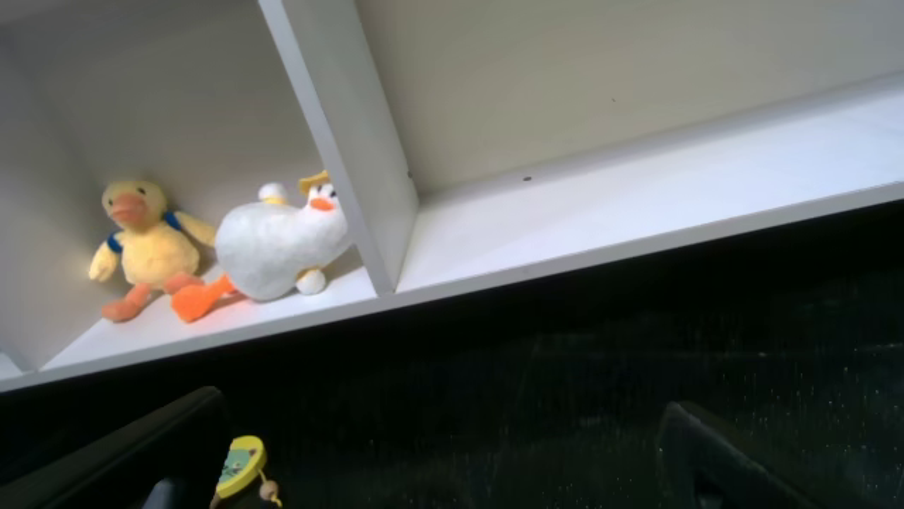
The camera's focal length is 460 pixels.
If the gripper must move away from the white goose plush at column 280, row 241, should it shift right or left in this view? Right
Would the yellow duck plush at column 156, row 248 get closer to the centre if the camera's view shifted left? Yes
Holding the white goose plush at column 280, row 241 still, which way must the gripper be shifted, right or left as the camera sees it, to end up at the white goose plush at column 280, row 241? Left
